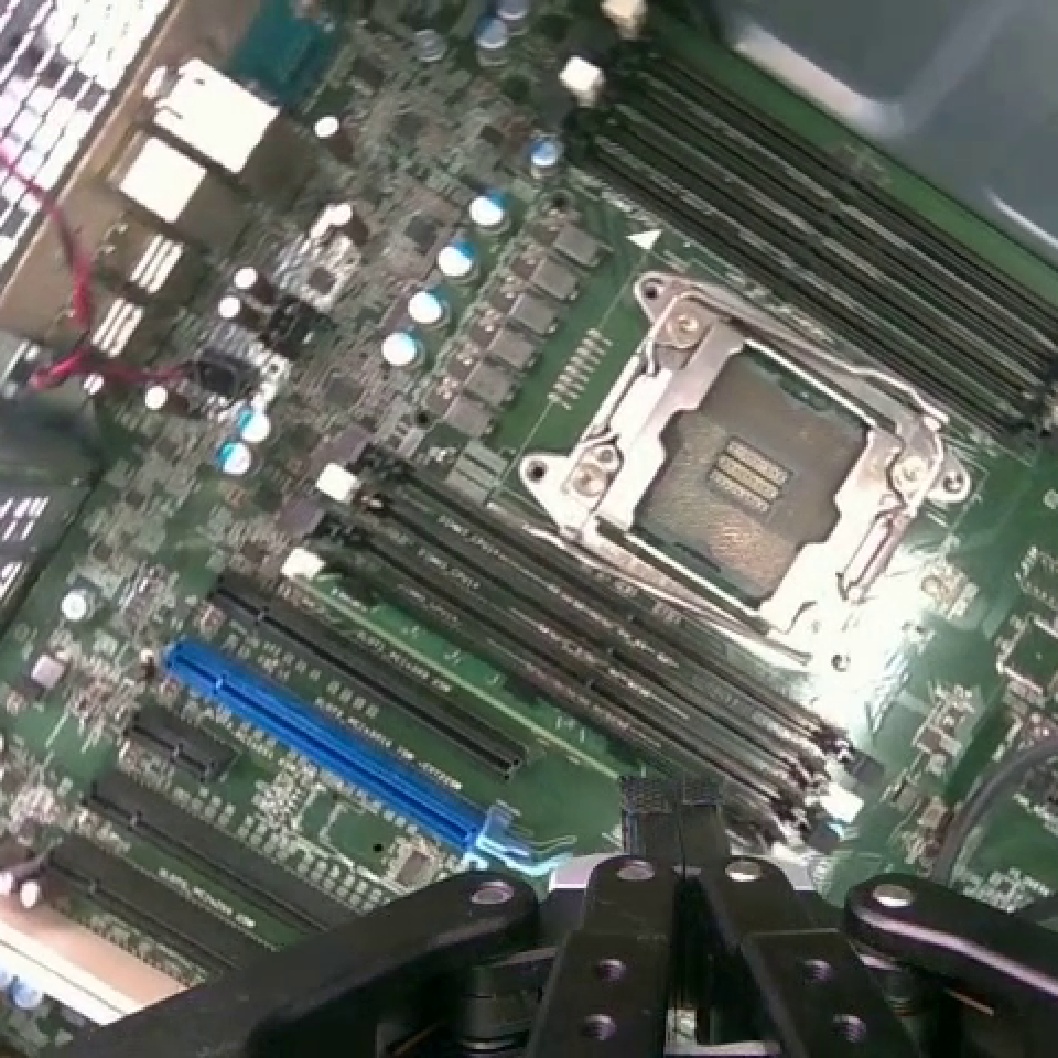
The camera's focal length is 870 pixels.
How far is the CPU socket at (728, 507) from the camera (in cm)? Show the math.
Real span ~ 7.7 cm
Edges: (678, 605), (816, 342)
Span in the image = sqrt((816 - 678)**2 + (605 - 342)**2) = 297 px
Distance from the camera = focal length * real span / span in the image = 870 * 7.7 / 297 = 22.6 cm
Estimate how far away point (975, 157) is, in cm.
21.1
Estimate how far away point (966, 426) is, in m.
0.23
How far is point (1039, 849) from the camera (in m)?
0.23
